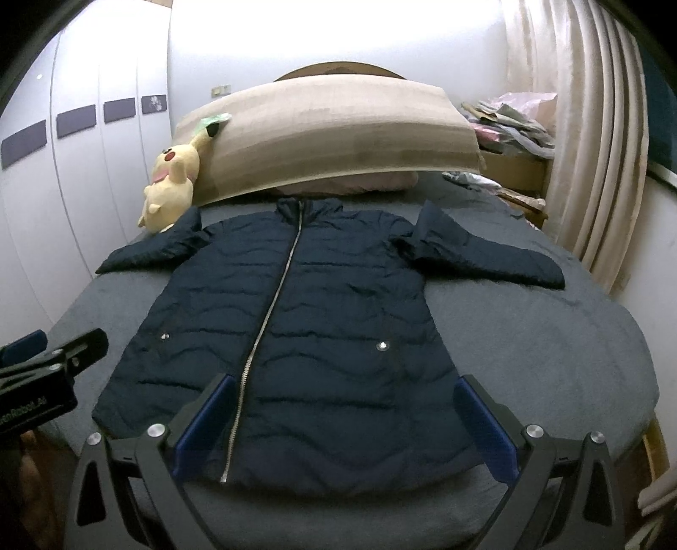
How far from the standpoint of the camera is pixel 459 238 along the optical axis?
46.4cm

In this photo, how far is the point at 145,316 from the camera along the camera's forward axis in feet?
1.288

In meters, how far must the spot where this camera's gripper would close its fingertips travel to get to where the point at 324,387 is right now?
0.170

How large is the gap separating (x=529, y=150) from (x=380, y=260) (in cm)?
133.3

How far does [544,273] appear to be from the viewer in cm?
40.9

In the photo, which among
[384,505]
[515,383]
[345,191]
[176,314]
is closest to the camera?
[384,505]

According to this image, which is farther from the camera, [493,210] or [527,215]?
[527,215]

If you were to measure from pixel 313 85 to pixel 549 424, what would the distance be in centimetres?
108.9

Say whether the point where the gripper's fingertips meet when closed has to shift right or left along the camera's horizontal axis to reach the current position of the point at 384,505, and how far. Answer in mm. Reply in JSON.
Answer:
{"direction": "right", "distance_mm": 37}

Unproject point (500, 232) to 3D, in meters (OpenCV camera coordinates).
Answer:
(0.454, -0.183, 0.631)

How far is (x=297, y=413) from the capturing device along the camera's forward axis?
10.08 inches

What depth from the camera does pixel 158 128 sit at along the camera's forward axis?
1.319 m

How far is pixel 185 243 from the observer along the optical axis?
507 millimetres

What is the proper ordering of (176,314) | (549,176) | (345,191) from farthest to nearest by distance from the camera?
(549,176)
(345,191)
(176,314)

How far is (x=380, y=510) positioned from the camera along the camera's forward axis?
0.171 meters

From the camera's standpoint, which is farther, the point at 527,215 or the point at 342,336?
the point at 527,215

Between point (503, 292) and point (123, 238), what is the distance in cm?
192.5

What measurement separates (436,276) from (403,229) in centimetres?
15.3

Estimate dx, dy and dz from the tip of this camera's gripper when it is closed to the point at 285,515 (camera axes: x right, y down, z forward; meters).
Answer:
(-0.051, 0.159, 0.036)

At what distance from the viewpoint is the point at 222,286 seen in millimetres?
422

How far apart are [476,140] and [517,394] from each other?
75.8 centimetres

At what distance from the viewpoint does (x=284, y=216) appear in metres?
0.621

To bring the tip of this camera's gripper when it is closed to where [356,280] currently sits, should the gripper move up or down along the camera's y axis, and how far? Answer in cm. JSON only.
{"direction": "up", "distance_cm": 6.2}

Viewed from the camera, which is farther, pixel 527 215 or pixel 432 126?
pixel 527 215

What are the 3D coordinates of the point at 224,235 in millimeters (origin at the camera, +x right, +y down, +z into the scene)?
(-284, -146, 570)

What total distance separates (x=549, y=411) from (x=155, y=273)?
29.83 inches

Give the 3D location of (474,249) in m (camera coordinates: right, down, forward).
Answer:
(0.259, -0.090, 0.456)
